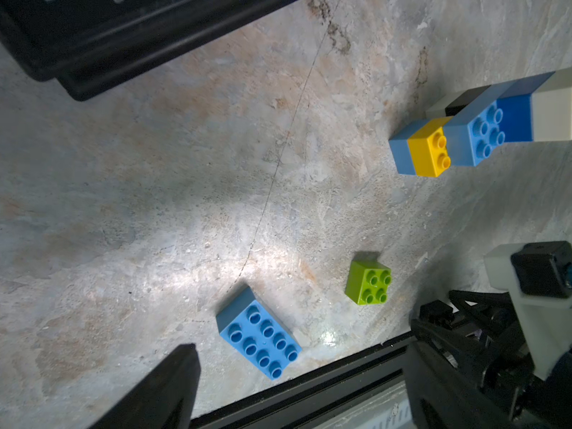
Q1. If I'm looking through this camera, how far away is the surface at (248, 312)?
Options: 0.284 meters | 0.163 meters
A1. 0.163 meters

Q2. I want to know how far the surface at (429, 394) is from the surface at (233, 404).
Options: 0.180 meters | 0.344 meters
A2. 0.180 meters

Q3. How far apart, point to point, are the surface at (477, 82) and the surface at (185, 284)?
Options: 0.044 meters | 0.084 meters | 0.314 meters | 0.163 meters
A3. 0.314 meters

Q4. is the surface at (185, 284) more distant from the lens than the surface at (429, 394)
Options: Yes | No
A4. Yes

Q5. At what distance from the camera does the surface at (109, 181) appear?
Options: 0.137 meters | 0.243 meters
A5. 0.137 meters

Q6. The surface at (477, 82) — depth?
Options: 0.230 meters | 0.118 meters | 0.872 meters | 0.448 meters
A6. 0.230 meters

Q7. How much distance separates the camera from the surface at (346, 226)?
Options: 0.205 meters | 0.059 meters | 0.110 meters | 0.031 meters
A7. 0.205 meters

